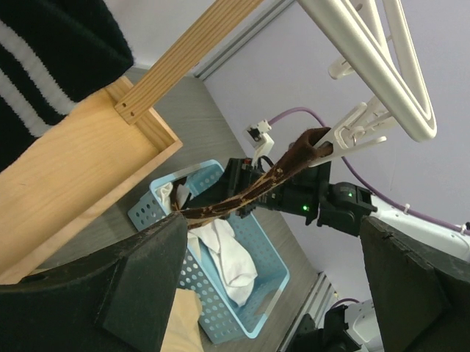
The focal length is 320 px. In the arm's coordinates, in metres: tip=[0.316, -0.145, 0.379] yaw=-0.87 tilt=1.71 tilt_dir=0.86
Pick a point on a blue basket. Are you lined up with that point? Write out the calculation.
Blue basket: pixel (230, 322)
Where the gripper would land if lowered straight down: left of the picture
Offset right in the picture ≈ 0.237 m
Offset up in the picture ≈ 0.143 m
Picture right, in the arm's axes = (cos(yaw), sin(yaw)) = (cos(-0.87), sin(-0.87)) = (0.645, -0.764)
Picture up, in the arm's axes = (-sin(yaw), cos(yaw)) = (0.764, 0.645)
Move = offset right × picture right + offset up × picture up = 0.237 × (0.645, -0.764) + 0.143 × (0.764, 0.645) = (0.262, -0.089) m
Goal = tip + move = (0.316, -0.145) + (0.262, -0.089) = (0.578, -0.234) m
Distance to move = √(0.262² + (-0.089)²) = 0.277 m
Lined up (within 0.02 m)? 0.277 ≥ 0.02, so no
